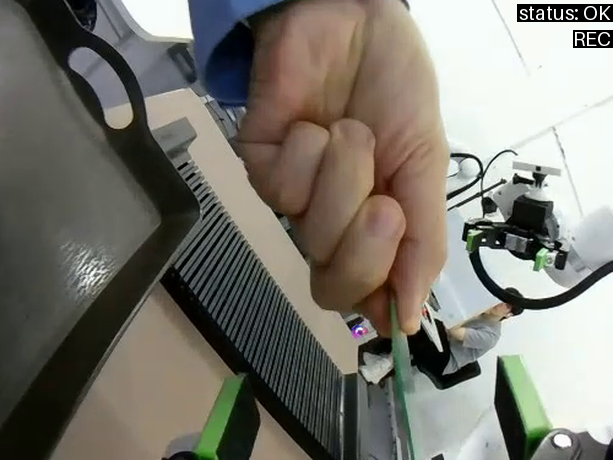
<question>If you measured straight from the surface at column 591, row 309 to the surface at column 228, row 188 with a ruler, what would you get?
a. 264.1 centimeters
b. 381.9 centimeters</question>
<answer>b.</answer>
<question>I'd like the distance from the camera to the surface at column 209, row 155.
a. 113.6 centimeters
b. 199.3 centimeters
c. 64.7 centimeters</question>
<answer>c.</answer>
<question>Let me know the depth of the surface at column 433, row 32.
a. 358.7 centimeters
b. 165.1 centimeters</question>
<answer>a.</answer>
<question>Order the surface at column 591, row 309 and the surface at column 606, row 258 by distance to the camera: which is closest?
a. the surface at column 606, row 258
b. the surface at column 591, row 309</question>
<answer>a.</answer>
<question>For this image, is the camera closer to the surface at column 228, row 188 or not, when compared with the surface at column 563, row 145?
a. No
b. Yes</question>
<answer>b.</answer>
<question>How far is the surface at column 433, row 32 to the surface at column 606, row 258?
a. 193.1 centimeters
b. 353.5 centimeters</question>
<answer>b.</answer>
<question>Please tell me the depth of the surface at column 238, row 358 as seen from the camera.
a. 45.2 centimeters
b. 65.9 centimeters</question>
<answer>a.</answer>
